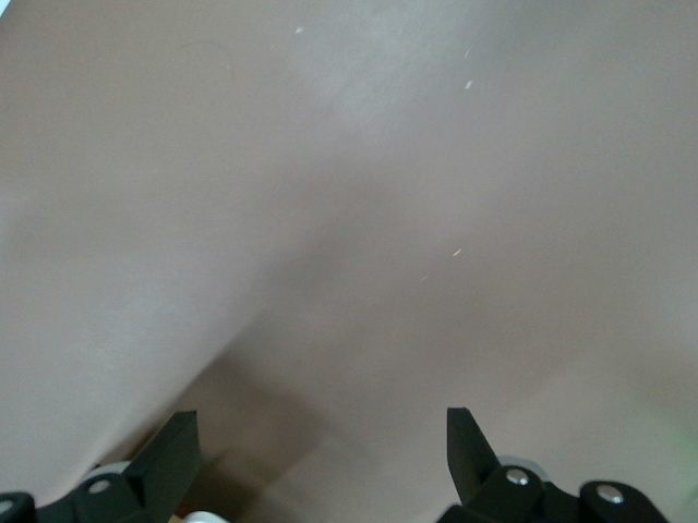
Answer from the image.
### Say the depth of the spot at pixel (220, 145). Round it. Reply in plain English.
The distance between the lens and the spot at pixel (220, 145) is 43 cm.

### Estimate the real-world distance between the spot at pixel (332, 89) and the spot at pixel (554, 236). Round it. Reply in plain English.
The distance from the spot at pixel (332, 89) to the spot at pixel (554, 236) is 28 cm.

### depth of the spot at pixel (15, 238)
Round it. Reply in plain English.
The spot at pixel (15, 238) sits 45 cm from the camera.

